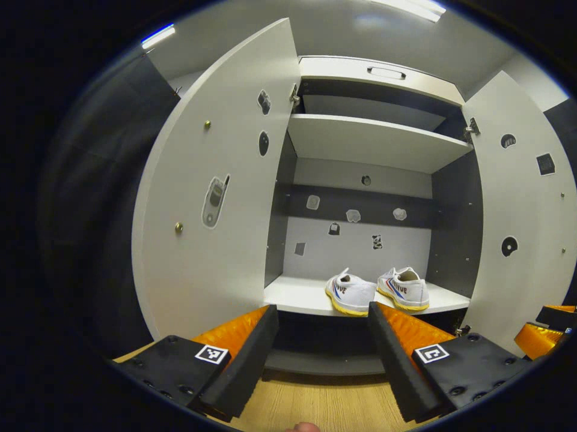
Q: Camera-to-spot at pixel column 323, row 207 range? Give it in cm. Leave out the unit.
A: 64.1
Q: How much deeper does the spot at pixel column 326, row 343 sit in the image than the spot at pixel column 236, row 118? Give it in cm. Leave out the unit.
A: 27.7
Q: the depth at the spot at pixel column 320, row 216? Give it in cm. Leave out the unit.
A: 64.0
